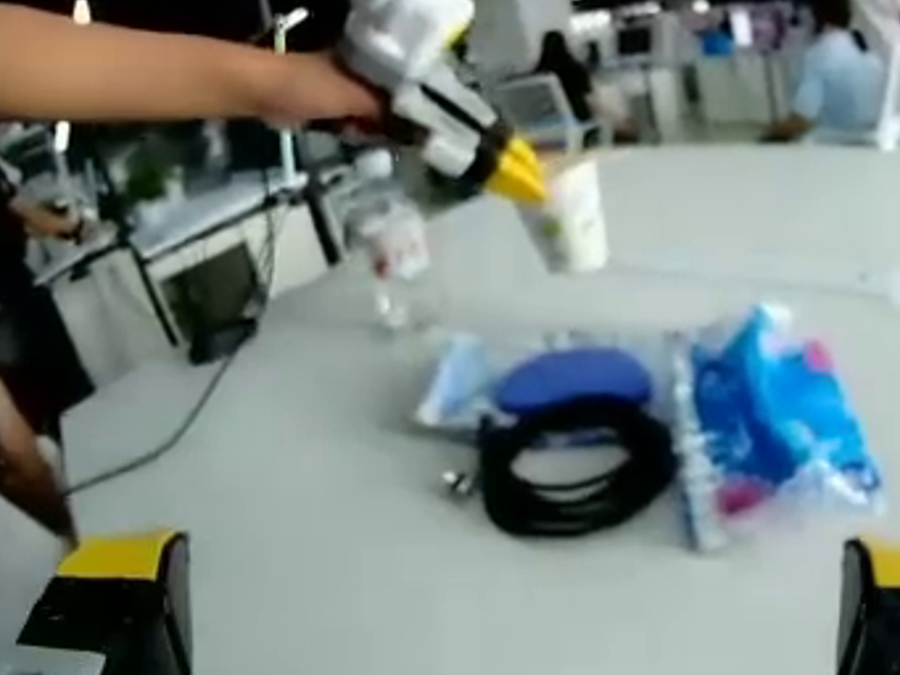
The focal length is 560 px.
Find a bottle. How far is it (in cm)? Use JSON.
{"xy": [384, 222], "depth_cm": 49.2}
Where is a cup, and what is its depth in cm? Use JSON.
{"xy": [566, 228], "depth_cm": 41.5}
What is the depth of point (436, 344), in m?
0.510
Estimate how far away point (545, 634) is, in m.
0.215
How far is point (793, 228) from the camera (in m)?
0.573
